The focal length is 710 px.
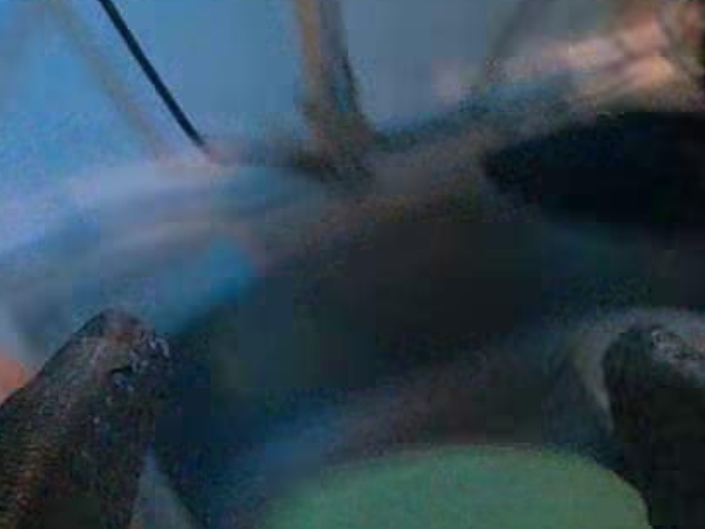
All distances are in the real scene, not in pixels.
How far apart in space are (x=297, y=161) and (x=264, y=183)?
0.104ft

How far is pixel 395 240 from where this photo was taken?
20.44 inches

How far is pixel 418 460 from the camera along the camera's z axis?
0.468 m

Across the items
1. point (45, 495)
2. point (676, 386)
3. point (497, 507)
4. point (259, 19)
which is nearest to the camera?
point (45, 495)

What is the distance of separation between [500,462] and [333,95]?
28.4 centimetres

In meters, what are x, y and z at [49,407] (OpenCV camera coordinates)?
(-0.032, 0.015, 0.072)

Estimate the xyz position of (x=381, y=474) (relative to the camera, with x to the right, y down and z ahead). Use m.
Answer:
(0.020, 0.141, 0.460)

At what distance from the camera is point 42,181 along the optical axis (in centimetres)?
47.8

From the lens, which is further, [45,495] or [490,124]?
[490,124]

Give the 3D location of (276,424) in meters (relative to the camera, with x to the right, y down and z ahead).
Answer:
(-0.054, 0.114, 0.486)

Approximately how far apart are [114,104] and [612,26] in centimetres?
49.7

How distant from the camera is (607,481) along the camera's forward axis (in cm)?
42.9

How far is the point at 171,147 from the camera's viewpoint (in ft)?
1.693

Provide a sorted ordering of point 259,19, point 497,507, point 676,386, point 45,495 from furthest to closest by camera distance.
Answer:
point 259,19 → point 497,507 → point 676,386 → point 45,495

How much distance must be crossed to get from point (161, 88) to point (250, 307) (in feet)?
0.516

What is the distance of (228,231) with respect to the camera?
48.9cm

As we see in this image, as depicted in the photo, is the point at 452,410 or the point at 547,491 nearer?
the point at 547,491

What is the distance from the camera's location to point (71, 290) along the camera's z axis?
0.430m

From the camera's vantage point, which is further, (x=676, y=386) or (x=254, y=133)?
(x=254, y=133)

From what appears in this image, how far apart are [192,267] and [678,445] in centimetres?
39.2

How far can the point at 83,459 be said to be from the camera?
72 millimetres

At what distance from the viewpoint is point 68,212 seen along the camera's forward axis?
48.9 centimetres

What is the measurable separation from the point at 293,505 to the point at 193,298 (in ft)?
0.491
